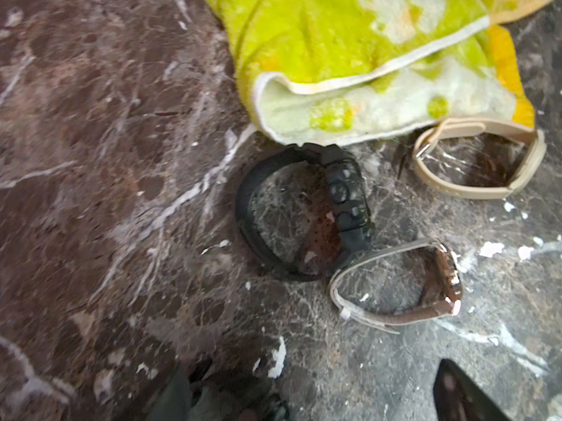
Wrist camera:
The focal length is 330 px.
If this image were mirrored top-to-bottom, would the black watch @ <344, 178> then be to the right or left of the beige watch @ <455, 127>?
left
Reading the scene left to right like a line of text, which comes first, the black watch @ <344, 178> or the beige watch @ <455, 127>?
the black watch
